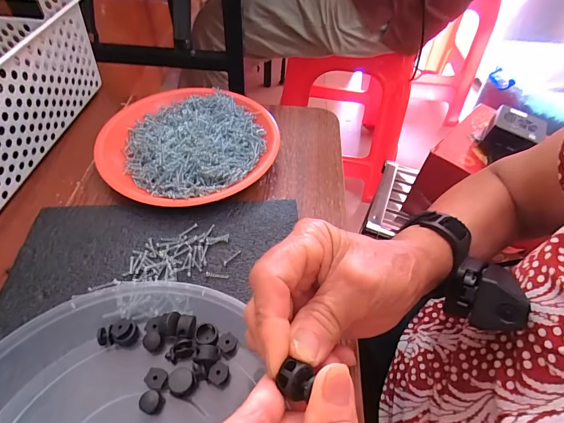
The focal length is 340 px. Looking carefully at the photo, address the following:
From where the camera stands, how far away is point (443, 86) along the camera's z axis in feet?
3.907

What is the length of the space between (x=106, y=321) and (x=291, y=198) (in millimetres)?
202

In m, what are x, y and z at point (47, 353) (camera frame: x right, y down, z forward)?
(-0.167, 0.102, 0.241)

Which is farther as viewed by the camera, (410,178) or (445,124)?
(445,124)

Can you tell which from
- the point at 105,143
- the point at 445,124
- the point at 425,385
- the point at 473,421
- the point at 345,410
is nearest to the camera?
the point at 345,410

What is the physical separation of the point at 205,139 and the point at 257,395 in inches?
10.66

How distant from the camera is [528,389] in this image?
0.693 feet

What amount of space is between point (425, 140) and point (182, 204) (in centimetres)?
127.1

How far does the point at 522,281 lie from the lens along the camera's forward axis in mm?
241

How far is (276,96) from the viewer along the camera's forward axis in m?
1.427

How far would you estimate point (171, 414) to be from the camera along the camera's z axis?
22.4 cm

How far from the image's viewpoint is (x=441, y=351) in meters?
0.301

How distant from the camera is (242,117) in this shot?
0.400 m

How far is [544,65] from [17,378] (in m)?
2.082

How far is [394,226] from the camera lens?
63.3cm

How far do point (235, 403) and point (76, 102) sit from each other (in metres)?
0.389

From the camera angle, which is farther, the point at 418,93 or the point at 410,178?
the point at 418,93

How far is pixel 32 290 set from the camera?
10.79 inches

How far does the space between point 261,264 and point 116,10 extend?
1.199 m

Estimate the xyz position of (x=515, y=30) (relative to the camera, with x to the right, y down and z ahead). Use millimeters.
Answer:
(952, -740, 1394)

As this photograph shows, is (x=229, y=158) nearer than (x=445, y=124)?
Yes

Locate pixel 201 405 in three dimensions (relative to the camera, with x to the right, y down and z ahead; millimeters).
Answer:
(-55, 132, 231)

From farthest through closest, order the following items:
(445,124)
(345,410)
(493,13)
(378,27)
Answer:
(445,124)
(493,13)
(378,27)
(345,410)
